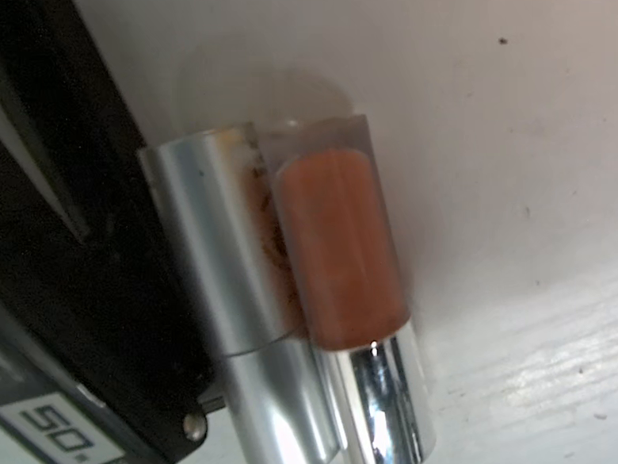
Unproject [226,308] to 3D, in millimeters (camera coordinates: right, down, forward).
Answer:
(-15, 15, 121)

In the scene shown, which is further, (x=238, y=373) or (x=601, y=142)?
(x=238, y=373)

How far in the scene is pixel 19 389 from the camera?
115mm

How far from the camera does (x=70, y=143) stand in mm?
130

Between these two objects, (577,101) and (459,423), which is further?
(459,423)

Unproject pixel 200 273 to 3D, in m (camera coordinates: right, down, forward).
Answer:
(-0.020, 0.008, 0.121)

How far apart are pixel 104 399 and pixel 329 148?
0.060 meters

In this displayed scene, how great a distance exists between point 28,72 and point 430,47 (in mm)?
83

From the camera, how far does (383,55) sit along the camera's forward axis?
11.4 cm

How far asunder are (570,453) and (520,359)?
0.029m

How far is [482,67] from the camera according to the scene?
4.23 inches

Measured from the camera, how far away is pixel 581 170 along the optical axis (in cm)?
10.7

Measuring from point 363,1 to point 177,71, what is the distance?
0.044 metres

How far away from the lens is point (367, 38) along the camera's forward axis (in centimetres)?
11.4

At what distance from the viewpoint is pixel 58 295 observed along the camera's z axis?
11.3cm

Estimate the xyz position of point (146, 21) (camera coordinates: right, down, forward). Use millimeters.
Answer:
(-32, -43, 129)

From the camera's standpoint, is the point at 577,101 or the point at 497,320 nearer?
the point at 577,101

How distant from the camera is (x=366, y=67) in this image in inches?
4.57

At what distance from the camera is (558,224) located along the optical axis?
0.112 meters

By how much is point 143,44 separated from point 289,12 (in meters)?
0.033

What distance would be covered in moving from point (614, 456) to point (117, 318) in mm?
120
